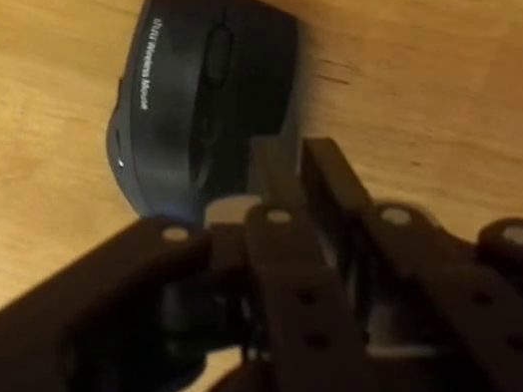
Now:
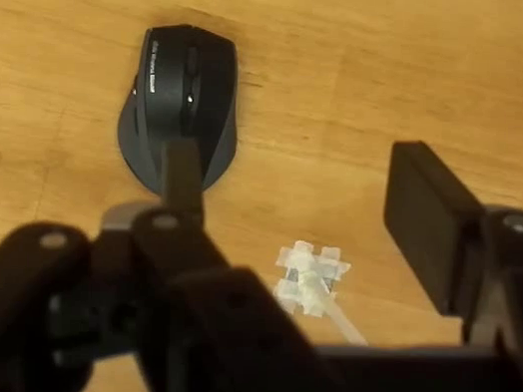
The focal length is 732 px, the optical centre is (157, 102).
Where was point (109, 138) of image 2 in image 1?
[95, 145]
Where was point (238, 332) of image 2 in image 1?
on the gripper
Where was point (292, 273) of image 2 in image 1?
hidden
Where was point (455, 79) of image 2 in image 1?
out of view
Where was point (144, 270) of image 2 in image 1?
on the gripper
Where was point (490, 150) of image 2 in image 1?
out of view
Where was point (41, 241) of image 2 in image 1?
on the gripper
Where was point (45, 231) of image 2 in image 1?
on the gripper
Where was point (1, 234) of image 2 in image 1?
out of view
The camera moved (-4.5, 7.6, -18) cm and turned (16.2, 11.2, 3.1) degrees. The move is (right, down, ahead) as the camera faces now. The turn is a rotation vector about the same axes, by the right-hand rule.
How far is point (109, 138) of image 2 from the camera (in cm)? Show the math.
In image 1: (95, 145)
Lens distortion: small
With the camera's turn undone = (95, 145) rotated by (-16.2, -11.2, -3.1) degrees = (-54, 377)
Parallax in y = 377 - 138 = 239 px
Pixels from centre = 377 - 102 = 275 px
Depth = (focal length × move down - pixels from centre × move ahead) / parallax = (732 × 7.6 - 275 × (-18)) / 239 = (5563.2 - (-4950)) / 239 = 10513.2 / 239 = 44.0 cm
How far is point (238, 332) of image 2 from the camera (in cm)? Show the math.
In image 1: it moves with the camera, so can't triangulate
Depth ≈ 9.0 cm
